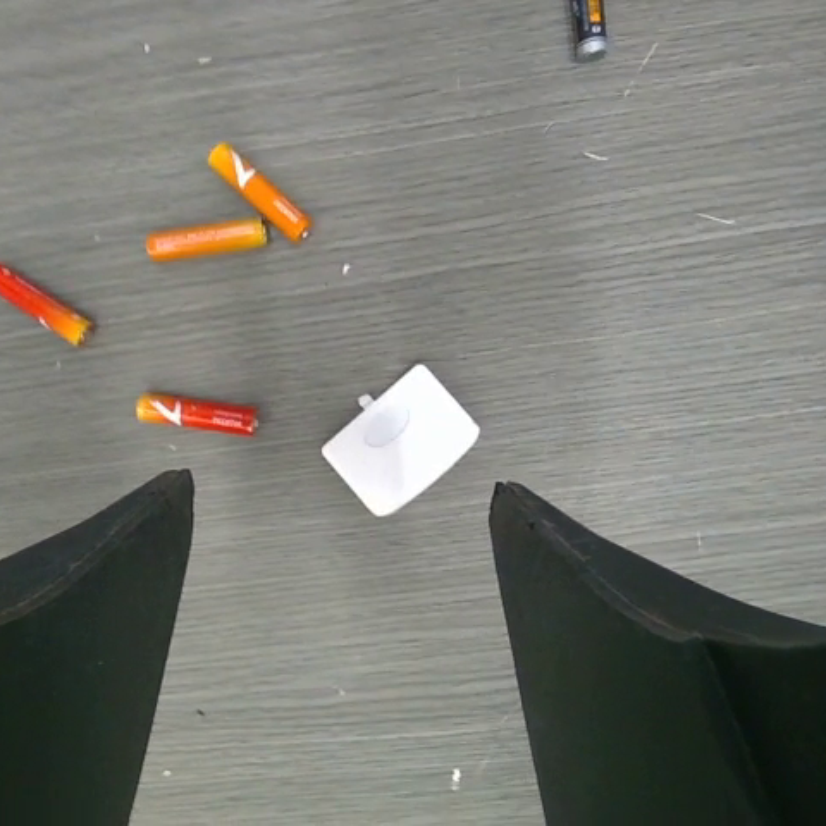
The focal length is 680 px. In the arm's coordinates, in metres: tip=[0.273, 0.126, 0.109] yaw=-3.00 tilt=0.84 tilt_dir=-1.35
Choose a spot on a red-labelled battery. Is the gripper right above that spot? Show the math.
Red-labelled battery: at (155, 408)
Spot straight below the gripper: (366, 452)
Error right in the picture ≈ -0.075 m
Error up in the picture ≈ 0.015 m
Picture right, in the arm's axes = (cos(yaw), sin(yaw)) = (cos(-3.00), sin(-3.00)) = (-0.990, -0.141)
Picture up, in the arm's axes = (-sin(yaw), cos(yaw)) = (0.141, -0.990)
Move = error right * picture right + error up * picture up = -0.075 * (-0.990, -0.141) + 0.015 * (0.141, -0.990) = (0.076, -0.004) m
New position = tip + move = (0.273, 0.126) + (0.076, -0.004) = (0.349, 0.122) m
Length of the move = sqrt(0.076^2 + (-0.004)^2) = 0.076 m
Lined up (within 0.02 m)? 0.076 >= 0.02, so no
